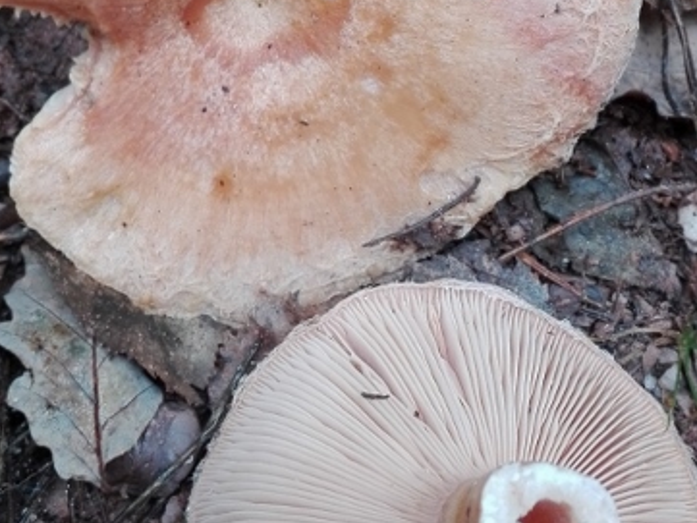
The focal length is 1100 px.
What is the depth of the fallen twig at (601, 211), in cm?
28.0
